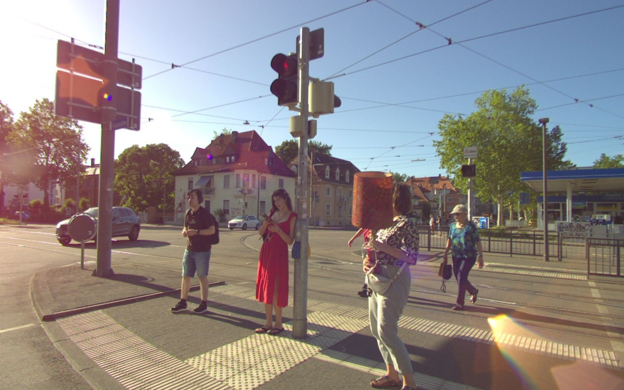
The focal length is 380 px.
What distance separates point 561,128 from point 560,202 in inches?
343

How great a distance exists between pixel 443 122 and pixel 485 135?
588cm

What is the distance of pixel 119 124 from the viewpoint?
7.55 meters

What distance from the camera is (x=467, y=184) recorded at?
51.1m

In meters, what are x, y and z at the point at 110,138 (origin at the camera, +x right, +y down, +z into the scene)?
(-4.16, -1.13, 7.65)

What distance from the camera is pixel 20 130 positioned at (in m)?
55.0

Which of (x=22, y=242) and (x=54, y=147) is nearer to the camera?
(x=22, y=242)

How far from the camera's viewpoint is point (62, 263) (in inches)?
385

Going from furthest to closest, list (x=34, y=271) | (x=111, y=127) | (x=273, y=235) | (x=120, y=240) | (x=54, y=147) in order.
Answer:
(x=54, y=147)
(x=120, y=240)
(x=34, y=271)
(x=111, y=127)
(x=273, y=235)

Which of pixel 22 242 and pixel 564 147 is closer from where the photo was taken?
pixel 22 242

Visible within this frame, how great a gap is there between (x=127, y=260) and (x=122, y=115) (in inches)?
199

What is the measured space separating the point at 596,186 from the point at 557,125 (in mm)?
11248

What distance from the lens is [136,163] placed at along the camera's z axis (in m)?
65.4

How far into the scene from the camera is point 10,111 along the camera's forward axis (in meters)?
70.4

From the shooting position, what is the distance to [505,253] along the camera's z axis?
15700mm

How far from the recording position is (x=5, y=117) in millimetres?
70389

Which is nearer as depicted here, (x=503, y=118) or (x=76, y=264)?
(x=76, y=264)

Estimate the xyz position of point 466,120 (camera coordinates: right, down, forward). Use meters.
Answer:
(18.14, -8.58, 47.10)

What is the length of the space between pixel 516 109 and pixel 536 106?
2107mm

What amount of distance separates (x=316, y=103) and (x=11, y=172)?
7846 cm

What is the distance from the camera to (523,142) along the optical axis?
4801cm

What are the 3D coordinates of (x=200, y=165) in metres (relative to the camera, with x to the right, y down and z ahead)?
(-16.49, -4.27, 55.64)

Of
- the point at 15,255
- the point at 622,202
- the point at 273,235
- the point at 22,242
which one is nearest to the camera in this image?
the point at 273,235
